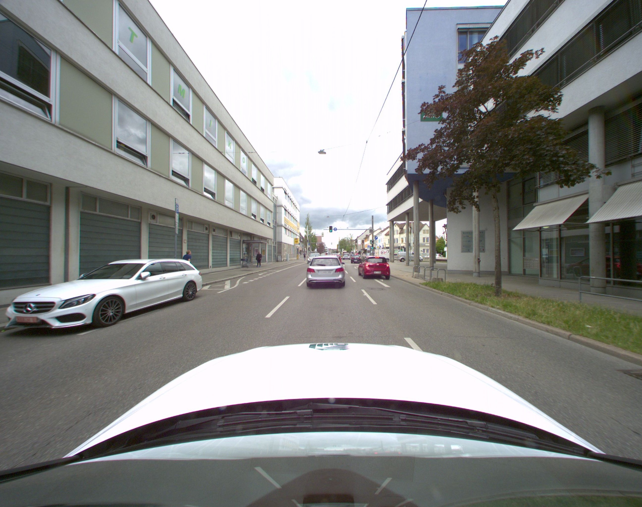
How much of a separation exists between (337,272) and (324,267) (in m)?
0.62

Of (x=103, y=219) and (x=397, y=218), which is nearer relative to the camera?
(x=103, y=219)

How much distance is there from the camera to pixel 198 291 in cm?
882

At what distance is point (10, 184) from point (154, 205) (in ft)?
15.6

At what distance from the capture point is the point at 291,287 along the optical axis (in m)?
11.1

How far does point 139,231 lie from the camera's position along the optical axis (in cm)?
1195

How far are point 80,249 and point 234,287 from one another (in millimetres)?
5764

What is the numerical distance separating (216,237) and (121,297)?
15.0m

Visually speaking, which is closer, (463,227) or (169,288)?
(169,288)

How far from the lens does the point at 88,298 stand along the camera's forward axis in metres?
5.11

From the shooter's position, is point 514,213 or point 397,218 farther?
point 397,218

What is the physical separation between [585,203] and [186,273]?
15.9 metres

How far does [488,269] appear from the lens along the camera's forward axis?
18.6 metres

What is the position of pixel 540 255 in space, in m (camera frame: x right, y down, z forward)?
(10.97, 0.17, 12.23)

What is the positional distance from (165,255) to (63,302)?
393 inches

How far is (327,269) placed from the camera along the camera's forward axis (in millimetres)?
10371

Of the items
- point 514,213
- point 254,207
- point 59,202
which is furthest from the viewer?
point 254,207

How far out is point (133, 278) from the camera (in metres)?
6.16

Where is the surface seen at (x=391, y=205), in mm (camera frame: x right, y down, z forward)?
(10262, -7061, 37217)

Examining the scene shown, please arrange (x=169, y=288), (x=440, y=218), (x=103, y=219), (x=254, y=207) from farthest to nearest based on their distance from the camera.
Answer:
(x=440, y=218), (x=254, y=207), (x=103, y=219), (x=169, y=288)

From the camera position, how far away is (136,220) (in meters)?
11.8

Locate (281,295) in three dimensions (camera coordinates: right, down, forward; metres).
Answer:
(-1.69, 1.63, 9.17)

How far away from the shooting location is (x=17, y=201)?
733 centimetres
